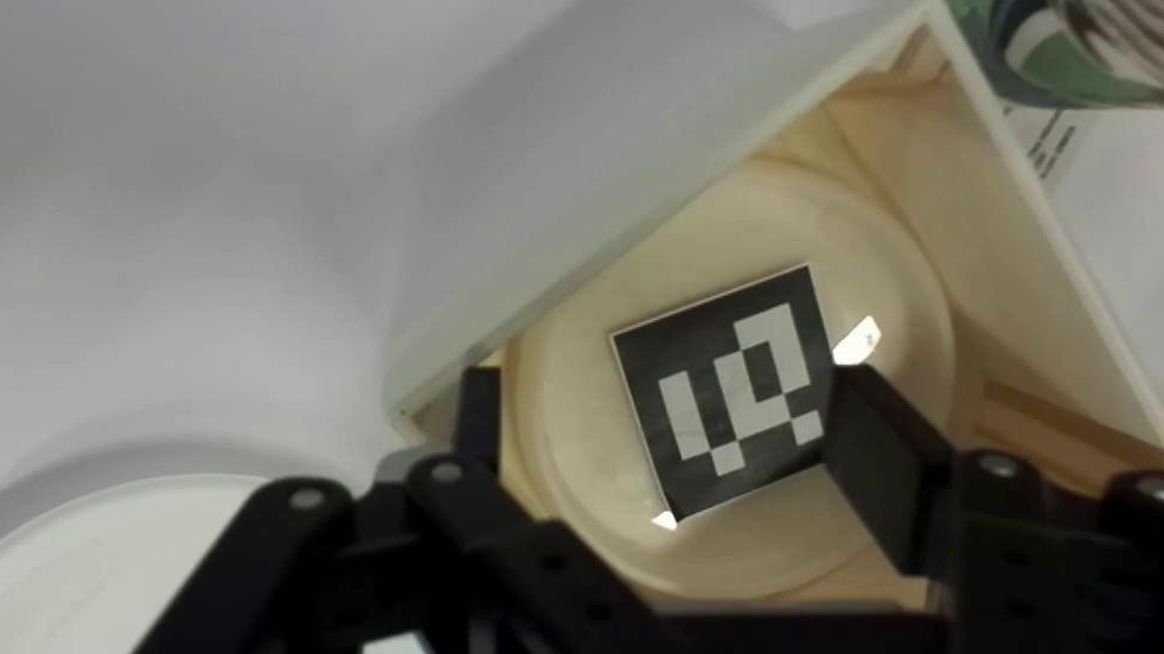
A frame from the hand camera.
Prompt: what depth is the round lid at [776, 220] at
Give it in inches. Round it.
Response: 9 inches

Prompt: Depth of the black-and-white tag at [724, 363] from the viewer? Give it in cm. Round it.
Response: 24 centimeters

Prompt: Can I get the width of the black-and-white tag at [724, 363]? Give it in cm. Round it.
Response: 6 centimeters

